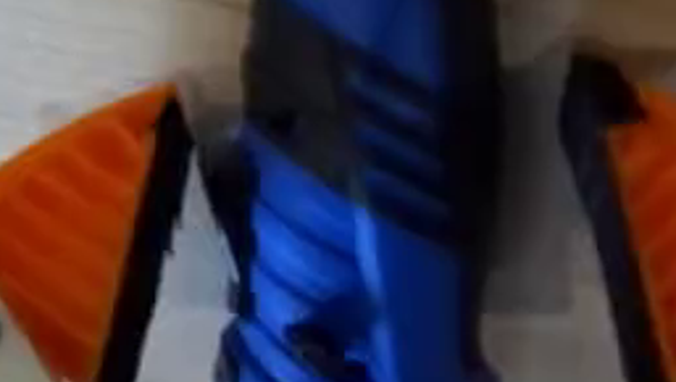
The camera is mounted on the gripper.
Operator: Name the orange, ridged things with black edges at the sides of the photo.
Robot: gripper fingers
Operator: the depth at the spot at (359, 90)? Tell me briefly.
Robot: That's 0.170 m.
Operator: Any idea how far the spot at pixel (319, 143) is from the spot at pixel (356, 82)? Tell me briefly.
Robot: They're about 0.013 m apart.
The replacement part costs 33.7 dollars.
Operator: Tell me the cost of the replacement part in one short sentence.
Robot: The replacement part costs 33.7 dollars.
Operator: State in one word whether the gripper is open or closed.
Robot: open
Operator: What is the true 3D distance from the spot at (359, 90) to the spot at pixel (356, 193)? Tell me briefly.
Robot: My estimate is 0.019 m.
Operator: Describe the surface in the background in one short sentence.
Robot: It is a pale, light-coloured surface.
